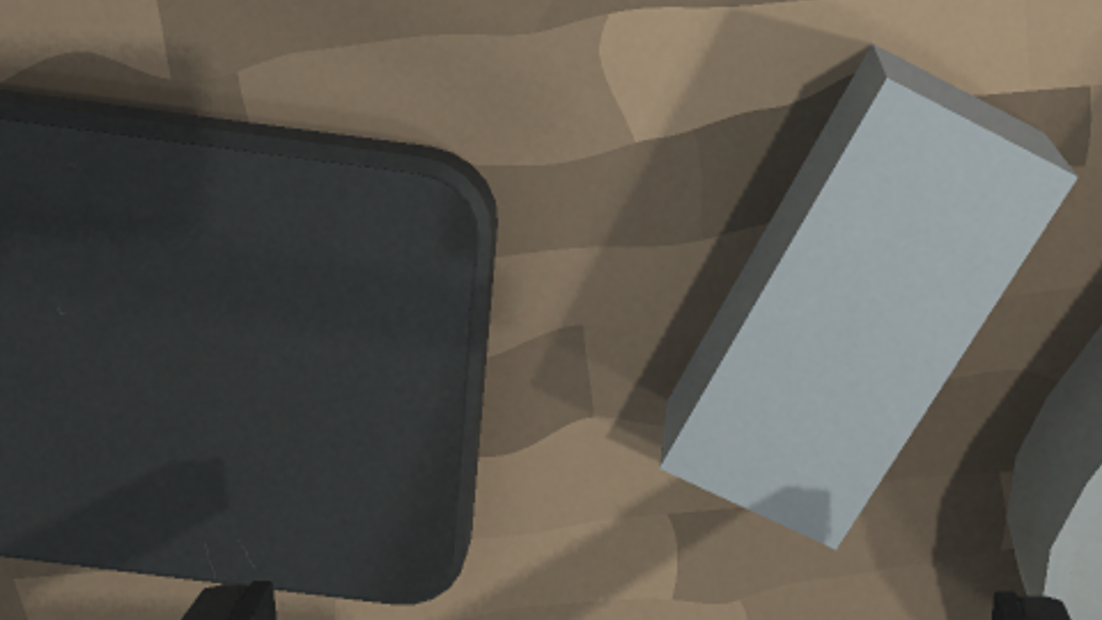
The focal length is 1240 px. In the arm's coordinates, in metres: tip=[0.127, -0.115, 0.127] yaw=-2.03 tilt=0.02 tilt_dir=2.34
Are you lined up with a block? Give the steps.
Block: at (859, 297)
Going straight down, the gripper lands at: (667, 354)
Error right in the picture ≈ 0.027 m
Error up in the picture ≈ 0.020 m
Picture right, in the arm's axes = (cos(yaw), sin(yaw)) = (cos(-2.03), sin(-2.03)) = (-0.443, -0.896)
Picture up, in the arm's axes = (-sin(yaw), cos(yaw)) = (0.896, -0.443)
Move = error right × picture right + error up × picture up = 0.027 × (-0.443, -0.896) + 0.020 × (0.896, -0.443) = (0.006, -0.033) m
New position = tip + move = (0.127, -0.115) + (0.006, -0.033) = (0.133, -0.148) m
Length of the move = √(0.006² + (-0.033)²) = 0.034 m
Lined up (within 0.02 m)? 0.034 ≥ 0.02, so no
